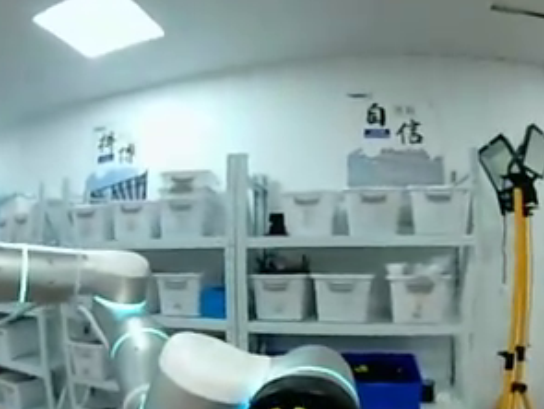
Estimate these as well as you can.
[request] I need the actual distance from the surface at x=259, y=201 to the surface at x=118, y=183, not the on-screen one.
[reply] About 3.8 ft.
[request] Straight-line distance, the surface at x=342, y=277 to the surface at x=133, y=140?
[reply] About 6.3 ft.
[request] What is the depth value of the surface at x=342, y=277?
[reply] About 5.8 ft.
